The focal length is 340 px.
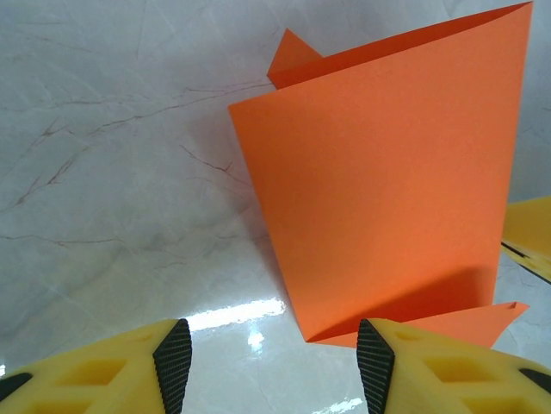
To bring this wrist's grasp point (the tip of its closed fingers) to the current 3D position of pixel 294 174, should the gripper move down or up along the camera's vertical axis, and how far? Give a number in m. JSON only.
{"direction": "up", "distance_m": 0.045}

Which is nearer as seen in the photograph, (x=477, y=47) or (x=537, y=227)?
(x=477, y=47)

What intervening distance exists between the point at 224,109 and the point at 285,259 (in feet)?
0.175

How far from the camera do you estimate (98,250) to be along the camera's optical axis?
95mm

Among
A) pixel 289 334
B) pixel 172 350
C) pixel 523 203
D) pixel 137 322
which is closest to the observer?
pixel 172 350

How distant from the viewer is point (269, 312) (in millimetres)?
126

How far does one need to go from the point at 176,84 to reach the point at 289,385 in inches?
4.71

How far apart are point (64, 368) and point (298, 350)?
0.091 metres

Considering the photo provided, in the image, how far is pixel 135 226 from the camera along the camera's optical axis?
3.92 inches

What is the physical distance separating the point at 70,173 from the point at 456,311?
14.3 cm

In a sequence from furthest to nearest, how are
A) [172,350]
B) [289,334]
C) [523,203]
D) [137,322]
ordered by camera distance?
[523,203], [289,334], [137,322], [172,350]

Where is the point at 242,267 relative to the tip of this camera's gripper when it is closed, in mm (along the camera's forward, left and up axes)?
(26, 11, 14)

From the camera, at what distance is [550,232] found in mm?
144

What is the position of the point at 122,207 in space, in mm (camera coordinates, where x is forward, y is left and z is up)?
(97, 43, 0)

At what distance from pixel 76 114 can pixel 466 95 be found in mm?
113

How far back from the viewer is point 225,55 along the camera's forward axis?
0.347 feet

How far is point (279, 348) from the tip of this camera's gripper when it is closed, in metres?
0.043

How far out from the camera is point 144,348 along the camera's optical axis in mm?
72

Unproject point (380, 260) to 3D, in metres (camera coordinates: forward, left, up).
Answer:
(0.126, -0.041, -0.020)

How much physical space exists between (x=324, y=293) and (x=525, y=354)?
8.11 inches

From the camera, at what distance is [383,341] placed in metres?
0.075

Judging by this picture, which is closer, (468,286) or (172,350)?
(172,350)

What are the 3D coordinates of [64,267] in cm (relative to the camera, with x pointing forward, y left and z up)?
(9.2, 5.7, -1.6)

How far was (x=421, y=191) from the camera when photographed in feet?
0.382

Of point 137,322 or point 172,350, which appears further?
point 137,322

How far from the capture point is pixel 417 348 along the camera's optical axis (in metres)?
0.071

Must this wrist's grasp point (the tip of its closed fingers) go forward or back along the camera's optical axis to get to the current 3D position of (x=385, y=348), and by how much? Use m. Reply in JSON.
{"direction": "back", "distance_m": 0.020}
